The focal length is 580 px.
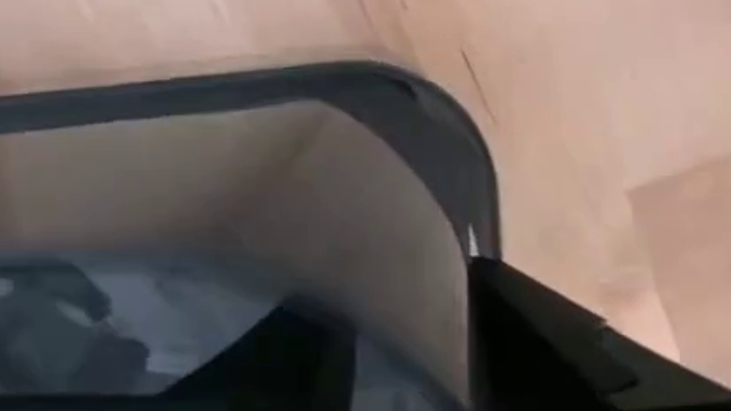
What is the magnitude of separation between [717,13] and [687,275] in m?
0.089

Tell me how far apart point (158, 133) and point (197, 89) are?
0.021m

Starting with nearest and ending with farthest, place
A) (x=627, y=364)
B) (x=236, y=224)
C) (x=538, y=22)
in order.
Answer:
(x=627, y=364) → (x=538, y=22) → (x=236, y=224)

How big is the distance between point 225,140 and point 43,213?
72mm

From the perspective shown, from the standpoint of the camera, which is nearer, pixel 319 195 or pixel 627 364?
pixel 627 364

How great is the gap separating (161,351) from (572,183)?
159 millimetres

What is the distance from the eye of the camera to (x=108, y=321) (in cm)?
21.2

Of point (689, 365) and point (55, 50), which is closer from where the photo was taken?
point (55, 50)

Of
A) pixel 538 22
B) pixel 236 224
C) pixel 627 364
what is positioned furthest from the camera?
pixel 236 224

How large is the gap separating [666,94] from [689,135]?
16mm

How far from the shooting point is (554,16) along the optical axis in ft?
0.563

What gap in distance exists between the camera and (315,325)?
0.076 metres

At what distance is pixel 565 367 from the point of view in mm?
67

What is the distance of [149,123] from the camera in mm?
185

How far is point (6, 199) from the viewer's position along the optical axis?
199 mm

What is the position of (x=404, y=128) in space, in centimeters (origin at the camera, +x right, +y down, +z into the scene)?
(1.3, -2.5, 18.4)

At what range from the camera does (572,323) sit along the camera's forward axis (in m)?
0.076

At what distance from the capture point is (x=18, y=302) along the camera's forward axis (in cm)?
21.2

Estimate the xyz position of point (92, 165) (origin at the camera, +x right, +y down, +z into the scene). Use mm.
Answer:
(-92, -14, 192)

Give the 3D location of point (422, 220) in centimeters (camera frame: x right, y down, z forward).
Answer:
(1.9, 0.5, 19.7)

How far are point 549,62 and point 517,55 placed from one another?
10 millimetres

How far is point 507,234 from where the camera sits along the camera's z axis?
19.8 centimetres

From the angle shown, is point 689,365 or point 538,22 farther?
point 689,365
